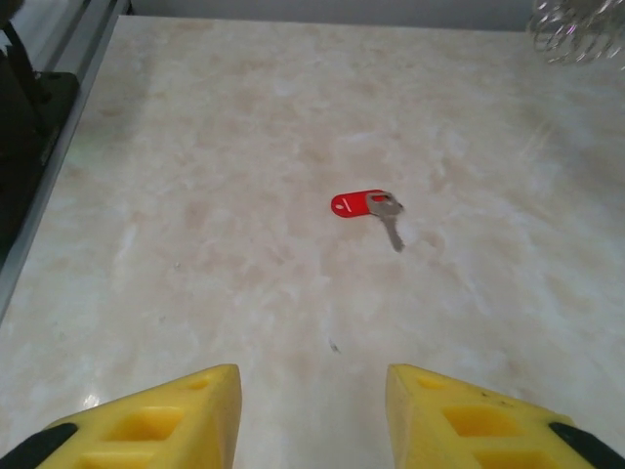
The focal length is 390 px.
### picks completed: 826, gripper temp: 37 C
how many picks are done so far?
826 picks

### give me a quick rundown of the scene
A mostly empty, cream marbled surface with a silver key and a red tag near the middle. Two yellow gripper fingers with black parts come in from the bottom corners. There's a dark object at the left edge and some shiny, coiled wire-like loops at the top right.

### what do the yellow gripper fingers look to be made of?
Plastic or a rubbery material

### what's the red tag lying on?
It's lying flat on the pale, marbled surface.

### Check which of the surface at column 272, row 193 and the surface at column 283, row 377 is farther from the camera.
The surface at column 272, row 193

